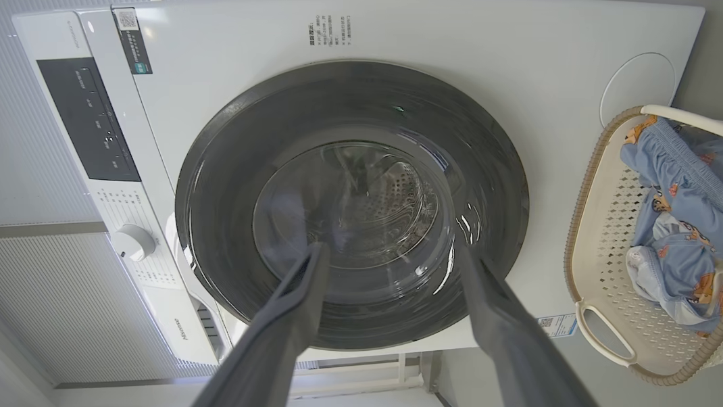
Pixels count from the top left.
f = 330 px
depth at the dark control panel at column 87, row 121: 0.388 m
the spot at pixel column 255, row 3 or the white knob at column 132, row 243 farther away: the white knob at column 132, row 243
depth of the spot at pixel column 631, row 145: 0.323 m
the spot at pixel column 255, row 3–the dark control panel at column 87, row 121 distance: 0.238 m
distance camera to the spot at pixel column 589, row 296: 0.451 m
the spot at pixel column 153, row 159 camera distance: 0.412 m
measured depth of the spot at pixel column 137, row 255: 0.477 m
